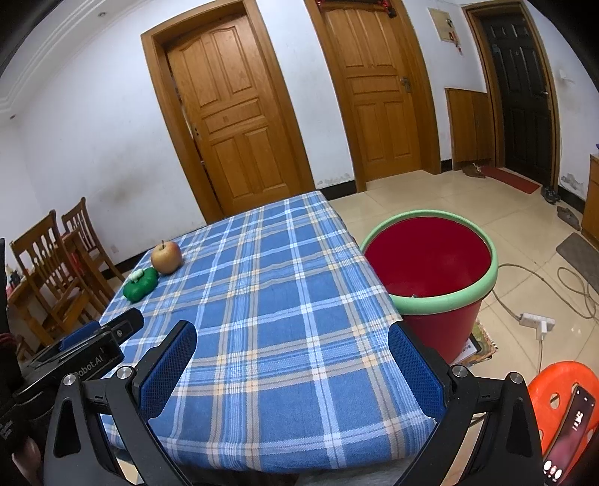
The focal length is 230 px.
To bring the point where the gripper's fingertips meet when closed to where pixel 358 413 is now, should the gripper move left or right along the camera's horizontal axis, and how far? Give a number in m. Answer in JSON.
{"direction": "right", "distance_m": 0.050}

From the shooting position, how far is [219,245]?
48.0cm

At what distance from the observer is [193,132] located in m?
1.728

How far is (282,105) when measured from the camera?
149.2cm

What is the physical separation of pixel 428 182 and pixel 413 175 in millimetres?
244

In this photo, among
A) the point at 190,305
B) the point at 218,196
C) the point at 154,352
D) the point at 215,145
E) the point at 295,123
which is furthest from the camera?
the point at 218,196

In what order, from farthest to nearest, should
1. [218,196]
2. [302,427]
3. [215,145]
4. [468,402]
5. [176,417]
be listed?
1. [218,196]
2. [215,145]
3. [176,417]
4. [302,427]
5. [468,402]

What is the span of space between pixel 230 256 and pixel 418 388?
1.291ft

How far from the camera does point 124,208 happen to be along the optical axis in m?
1.695

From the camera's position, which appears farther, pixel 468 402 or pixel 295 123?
pixel 295 123

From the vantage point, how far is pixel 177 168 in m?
1.617

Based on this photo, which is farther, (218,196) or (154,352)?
(218,196)

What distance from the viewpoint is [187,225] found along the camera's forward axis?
6.235 ft

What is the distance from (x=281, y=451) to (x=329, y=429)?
1.70 inches

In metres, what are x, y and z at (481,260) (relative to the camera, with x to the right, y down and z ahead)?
(0.314, 0.007, 0.297)

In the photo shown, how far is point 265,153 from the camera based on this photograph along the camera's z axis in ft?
6.174

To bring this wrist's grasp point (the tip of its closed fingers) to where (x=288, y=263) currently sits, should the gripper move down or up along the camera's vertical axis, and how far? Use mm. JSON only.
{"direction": "up", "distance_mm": 25}

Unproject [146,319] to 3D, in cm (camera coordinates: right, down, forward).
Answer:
(-25.4, 10.8, 32.8)

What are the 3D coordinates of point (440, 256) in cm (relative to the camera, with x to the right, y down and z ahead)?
(30.1, 0.1, 41.1)

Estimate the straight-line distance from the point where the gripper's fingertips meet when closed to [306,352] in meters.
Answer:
0.104

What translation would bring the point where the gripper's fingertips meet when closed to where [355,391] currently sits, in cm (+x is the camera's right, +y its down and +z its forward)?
(5.0, 7.8, 3.8)

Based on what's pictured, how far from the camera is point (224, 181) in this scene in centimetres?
201.1

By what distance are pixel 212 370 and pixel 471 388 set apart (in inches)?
9.41

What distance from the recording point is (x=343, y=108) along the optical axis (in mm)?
1541

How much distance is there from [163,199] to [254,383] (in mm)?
1986

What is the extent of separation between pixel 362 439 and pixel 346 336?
0.350 feet

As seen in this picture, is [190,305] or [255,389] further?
[190,305]
